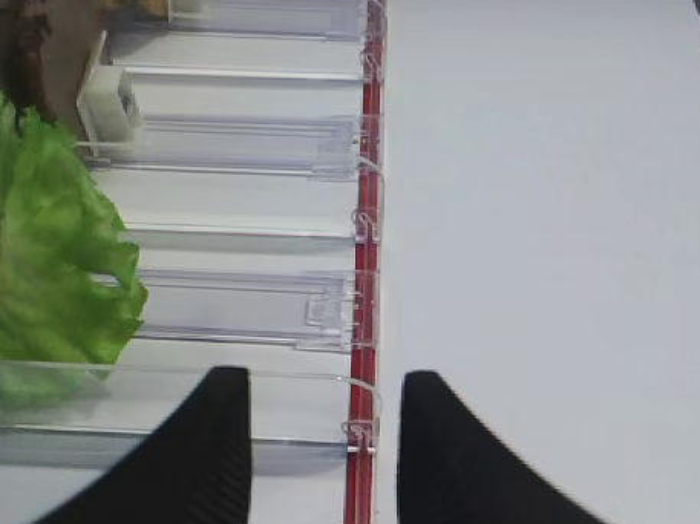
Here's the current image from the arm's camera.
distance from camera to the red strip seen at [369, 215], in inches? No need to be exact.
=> Roughly 15 inches
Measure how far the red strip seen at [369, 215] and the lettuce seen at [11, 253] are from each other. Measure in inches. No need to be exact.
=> Roughly 7 inches
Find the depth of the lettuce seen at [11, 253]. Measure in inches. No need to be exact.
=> Roughly 11 inches
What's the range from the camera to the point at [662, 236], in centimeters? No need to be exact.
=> Roughly 36 centimeters
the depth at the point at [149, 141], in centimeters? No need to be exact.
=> Roughly 40 centimeters
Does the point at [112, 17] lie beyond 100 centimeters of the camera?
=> No
